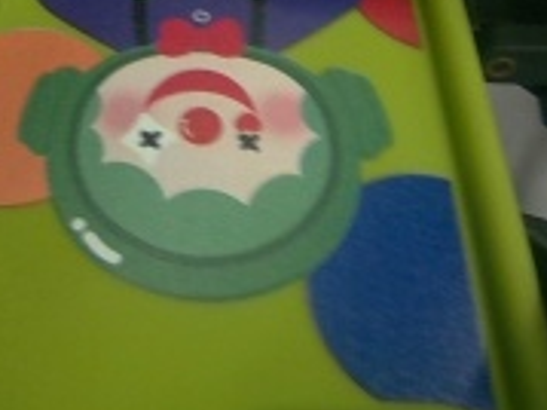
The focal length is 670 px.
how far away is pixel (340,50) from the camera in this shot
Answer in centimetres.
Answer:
approximately 8.9 cm
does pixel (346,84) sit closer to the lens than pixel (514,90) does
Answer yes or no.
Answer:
yes
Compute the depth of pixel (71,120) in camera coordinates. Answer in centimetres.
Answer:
approximately 7.9 cm
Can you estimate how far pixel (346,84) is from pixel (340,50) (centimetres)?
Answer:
approximately 0.5 cm
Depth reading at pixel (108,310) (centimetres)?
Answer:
approximately 7.1 cm
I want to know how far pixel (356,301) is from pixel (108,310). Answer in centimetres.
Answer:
approximately 2.7 cm
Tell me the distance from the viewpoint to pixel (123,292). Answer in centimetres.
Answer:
approximately 7.2 cm
